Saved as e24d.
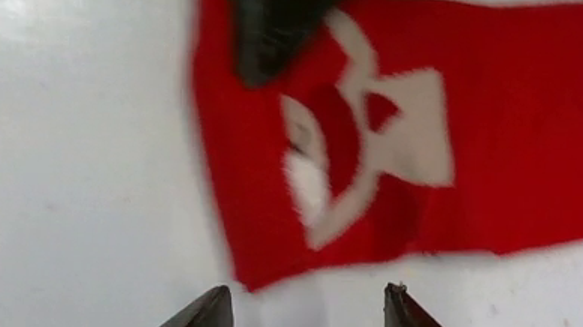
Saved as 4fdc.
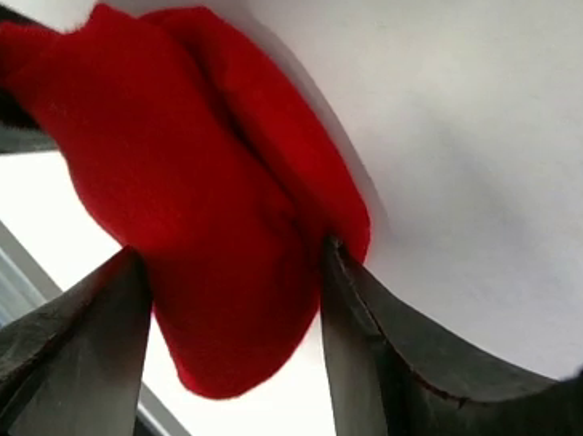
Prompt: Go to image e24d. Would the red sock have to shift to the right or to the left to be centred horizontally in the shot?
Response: left

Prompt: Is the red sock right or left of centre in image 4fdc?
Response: left

